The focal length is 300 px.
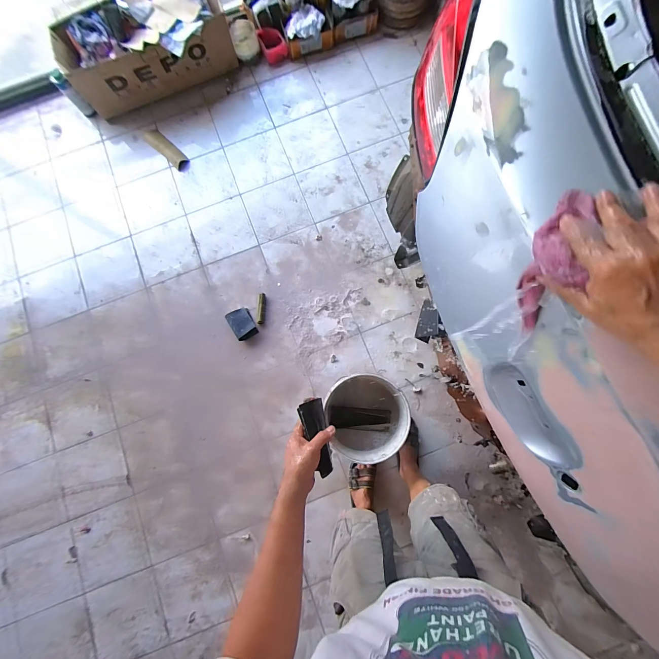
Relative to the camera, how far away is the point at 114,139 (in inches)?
66.94

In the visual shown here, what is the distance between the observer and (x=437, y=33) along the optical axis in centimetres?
56.2

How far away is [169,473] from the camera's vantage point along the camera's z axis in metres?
1.304

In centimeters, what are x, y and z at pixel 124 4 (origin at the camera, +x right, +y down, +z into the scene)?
(-97.1, -153.7, 141.2)

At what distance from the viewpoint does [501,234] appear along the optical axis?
44.6cm

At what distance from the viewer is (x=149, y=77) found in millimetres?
1500

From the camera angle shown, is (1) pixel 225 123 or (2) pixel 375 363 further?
(1) pixel 225 123

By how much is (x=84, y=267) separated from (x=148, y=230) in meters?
0.374

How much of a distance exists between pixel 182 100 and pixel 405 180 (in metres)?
1.442

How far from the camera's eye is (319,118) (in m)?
1.591

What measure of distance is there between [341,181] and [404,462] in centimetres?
134.5

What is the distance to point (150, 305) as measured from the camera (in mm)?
1433

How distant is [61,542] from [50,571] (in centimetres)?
10.3

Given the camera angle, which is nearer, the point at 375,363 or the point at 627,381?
the point at 627,381

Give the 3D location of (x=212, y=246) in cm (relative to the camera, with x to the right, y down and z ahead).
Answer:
(-59.0, -42.1, 150.5)

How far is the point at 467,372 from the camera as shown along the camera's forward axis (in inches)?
24.67

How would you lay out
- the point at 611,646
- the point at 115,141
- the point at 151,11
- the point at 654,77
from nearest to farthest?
the point at 654,77 → the point at 611,646 → the point at 151,11 → the point at 115,141

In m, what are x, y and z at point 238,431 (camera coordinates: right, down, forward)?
(-0.411, 0.459, 1.340)

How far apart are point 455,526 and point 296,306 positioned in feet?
3.398

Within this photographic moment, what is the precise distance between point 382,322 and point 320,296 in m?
0.322

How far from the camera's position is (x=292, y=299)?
4.686 feet

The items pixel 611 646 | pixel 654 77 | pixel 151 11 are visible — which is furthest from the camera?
pixel 151 11

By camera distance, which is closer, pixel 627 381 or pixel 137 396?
pixel 627 381
